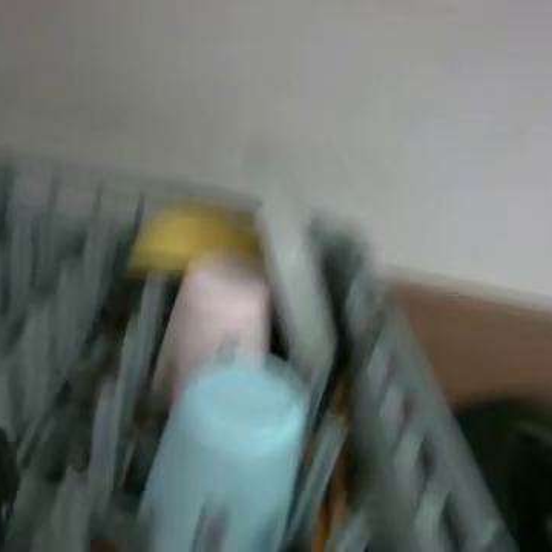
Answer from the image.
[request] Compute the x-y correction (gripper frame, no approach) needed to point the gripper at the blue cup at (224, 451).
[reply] 1.5 cm left, 8.3 cm down
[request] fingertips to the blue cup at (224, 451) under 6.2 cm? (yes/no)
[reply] No
